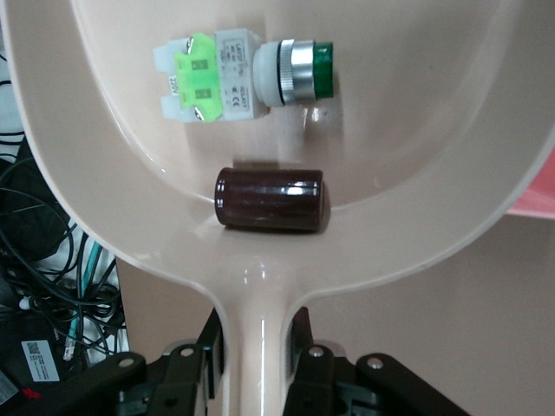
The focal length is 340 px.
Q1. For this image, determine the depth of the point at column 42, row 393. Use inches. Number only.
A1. 20.7

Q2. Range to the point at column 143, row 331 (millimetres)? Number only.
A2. 516

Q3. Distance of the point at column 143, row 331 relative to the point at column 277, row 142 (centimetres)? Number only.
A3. 45.1

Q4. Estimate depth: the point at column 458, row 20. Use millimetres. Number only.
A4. 152

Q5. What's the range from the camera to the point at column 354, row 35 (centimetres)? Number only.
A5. 16.1

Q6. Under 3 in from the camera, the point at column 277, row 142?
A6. No

